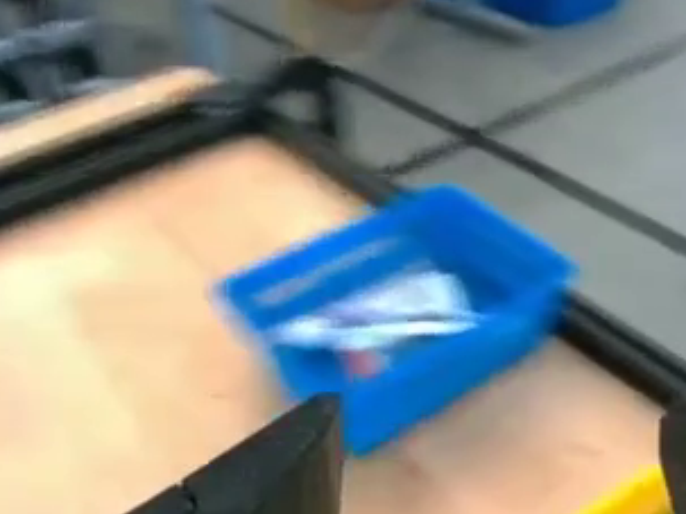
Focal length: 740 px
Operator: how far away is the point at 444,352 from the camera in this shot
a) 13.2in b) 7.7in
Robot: a)
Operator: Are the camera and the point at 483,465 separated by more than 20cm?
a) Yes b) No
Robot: a)
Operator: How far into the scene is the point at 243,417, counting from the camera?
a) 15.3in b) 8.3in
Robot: a)
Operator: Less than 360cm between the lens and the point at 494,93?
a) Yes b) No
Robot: a)
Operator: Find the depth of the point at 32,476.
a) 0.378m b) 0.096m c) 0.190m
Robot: a)
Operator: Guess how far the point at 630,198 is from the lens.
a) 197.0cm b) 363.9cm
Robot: a)
